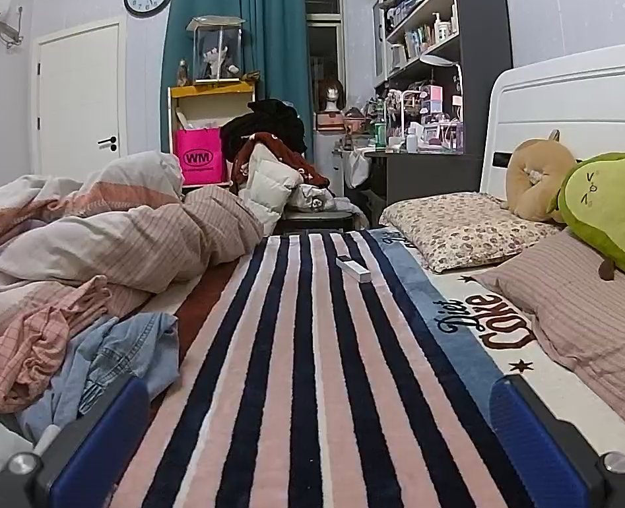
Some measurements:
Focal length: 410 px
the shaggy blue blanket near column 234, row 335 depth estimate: Shaggy blue blanket not found
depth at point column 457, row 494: 32 cm
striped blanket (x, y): column 297, row 409
